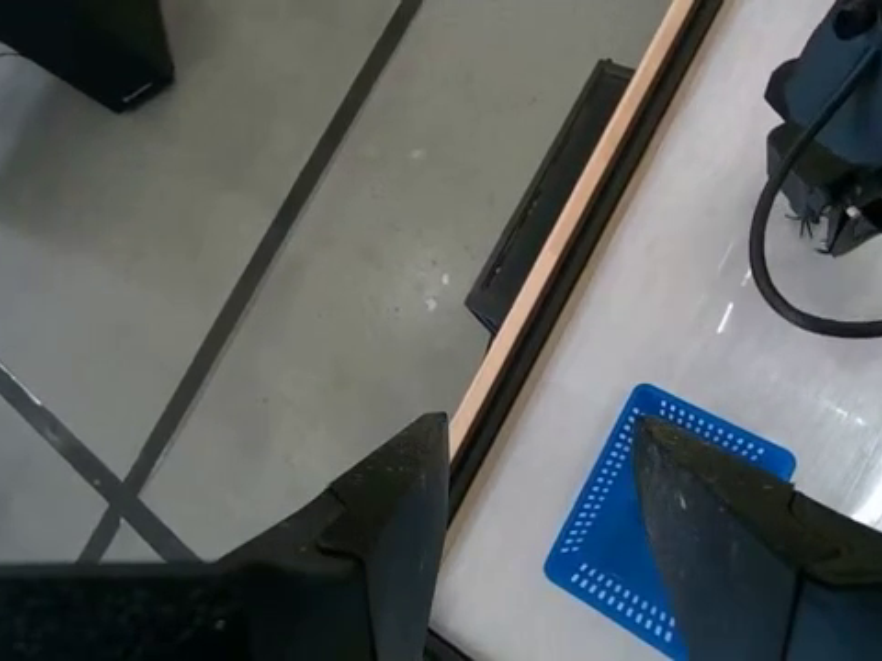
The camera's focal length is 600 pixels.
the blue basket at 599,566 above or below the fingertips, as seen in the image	below
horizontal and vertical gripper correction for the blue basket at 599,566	right: 2.9 in, then down: 10.2 in
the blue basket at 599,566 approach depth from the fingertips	10.4 in
